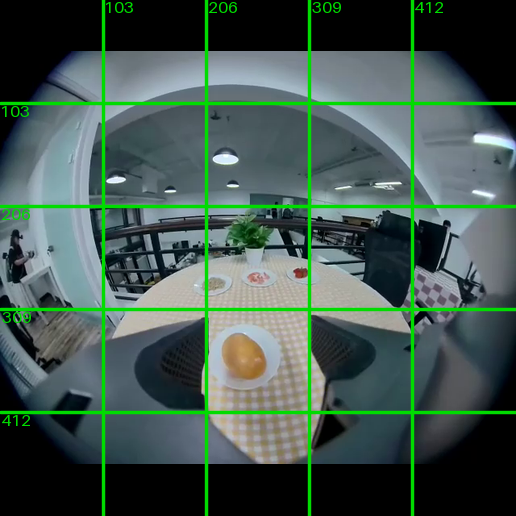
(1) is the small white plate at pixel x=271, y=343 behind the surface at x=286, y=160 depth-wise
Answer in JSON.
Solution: {"estimate": false}
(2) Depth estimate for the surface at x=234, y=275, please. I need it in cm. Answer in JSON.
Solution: {"estimate_cm": 55.7}
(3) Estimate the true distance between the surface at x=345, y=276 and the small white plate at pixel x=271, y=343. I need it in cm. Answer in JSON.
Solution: {"estimate_cm": 54.3}
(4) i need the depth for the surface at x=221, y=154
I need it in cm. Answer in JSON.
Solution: {"estimate_cm": 178.4}
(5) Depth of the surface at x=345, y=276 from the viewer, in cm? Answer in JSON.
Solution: {"estimate_cm": 56.5}
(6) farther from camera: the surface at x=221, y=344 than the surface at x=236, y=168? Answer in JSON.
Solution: {"estimate": false}
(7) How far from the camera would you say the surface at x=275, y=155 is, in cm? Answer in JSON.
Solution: {"estimate_cm": 390.1}
